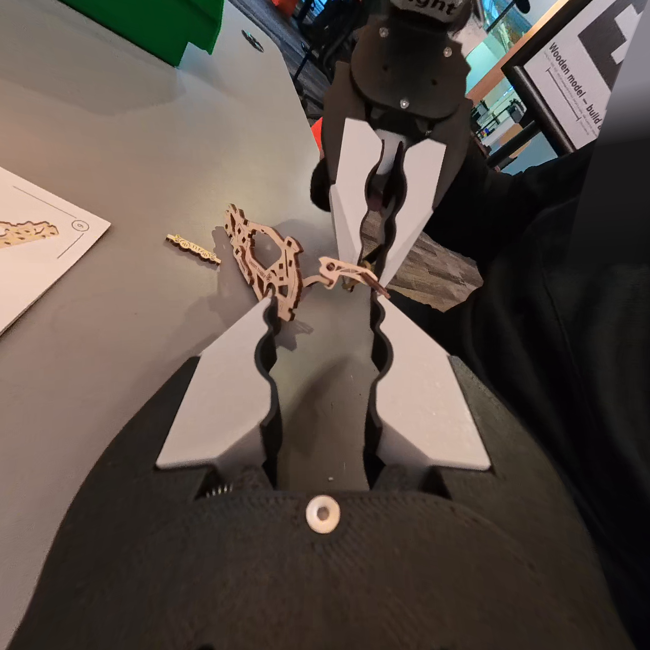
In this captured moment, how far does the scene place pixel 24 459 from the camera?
92mm

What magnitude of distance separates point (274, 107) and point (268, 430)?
16.23 inches

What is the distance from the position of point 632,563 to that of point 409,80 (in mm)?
327

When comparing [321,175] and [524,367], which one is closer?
[321,175]

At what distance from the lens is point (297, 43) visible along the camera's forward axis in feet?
10.483

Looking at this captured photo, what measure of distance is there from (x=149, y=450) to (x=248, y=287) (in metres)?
0.136

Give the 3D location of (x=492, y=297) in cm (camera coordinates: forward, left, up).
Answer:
(26.8, -16.4, 2.7)

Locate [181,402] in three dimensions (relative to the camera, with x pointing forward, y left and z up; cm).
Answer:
(7.5, 4.0, -2.1)

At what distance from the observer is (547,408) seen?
205 mm

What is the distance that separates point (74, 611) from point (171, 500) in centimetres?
1.7

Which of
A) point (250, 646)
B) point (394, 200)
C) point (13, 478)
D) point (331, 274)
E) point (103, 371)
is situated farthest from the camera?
point (394, 200)

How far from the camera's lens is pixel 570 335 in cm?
20.5

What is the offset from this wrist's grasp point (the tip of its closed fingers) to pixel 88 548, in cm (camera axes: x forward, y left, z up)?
(-10.3, 4.2, -5.5)

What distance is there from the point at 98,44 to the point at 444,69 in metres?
0.244

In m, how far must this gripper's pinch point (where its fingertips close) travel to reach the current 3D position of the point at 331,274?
0.014

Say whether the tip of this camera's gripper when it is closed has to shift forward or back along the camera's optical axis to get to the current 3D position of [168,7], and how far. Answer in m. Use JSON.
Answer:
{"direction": "forward", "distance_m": 0.057}

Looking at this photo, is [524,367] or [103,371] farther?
[524,367]

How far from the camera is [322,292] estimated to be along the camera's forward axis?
9.39 inches

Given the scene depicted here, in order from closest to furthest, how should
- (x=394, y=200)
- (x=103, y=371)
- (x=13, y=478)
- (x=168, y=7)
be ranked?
(x=13, y=478), (x=103, y=371), (x=394, y=200), (x=168, y=7)

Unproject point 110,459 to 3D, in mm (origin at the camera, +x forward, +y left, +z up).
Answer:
(62, 49, -31)

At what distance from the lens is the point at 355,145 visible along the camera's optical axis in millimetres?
164

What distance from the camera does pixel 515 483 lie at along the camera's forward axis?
0.057 meters

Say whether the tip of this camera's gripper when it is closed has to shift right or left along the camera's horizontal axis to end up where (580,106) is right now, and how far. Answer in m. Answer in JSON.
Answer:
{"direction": "right", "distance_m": 0.439}

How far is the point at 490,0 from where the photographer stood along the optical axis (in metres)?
3.845

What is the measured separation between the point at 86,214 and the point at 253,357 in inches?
4.95

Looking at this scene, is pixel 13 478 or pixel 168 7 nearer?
pixel 13 478

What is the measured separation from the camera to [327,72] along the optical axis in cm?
304.4
